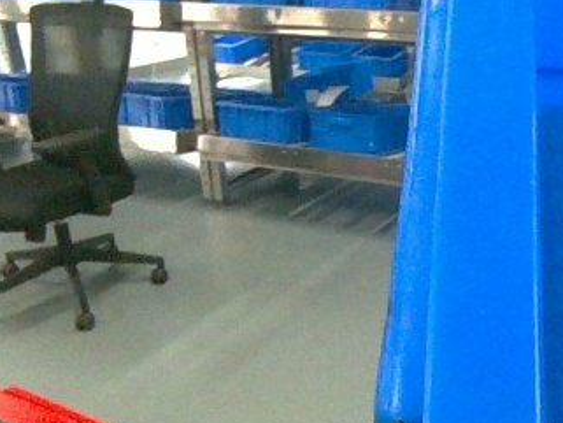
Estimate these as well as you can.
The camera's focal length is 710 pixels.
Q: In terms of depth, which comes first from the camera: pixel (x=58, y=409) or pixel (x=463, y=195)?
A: Pixel (x=463, y=195)
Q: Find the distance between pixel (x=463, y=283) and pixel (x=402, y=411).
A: Around 19 millimeters
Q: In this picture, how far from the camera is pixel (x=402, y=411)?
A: Around 91 millimeters
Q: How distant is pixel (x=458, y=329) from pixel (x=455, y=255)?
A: Around 11 millimeters
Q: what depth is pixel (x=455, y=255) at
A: Around 92 millimeters
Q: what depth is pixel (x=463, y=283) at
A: Around 89 millimeters
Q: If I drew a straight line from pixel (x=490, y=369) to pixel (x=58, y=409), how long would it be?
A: Around 677 millimeters
